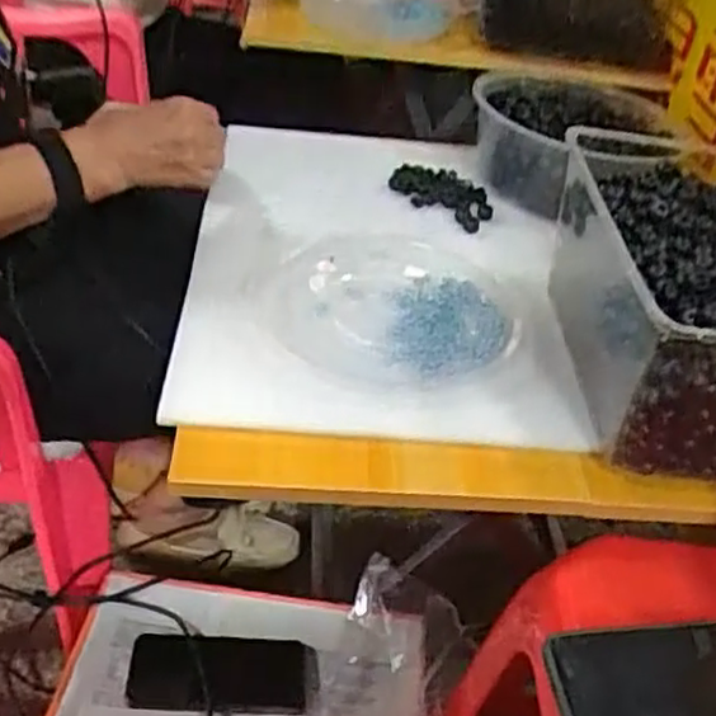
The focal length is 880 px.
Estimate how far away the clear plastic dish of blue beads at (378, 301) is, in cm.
78.0
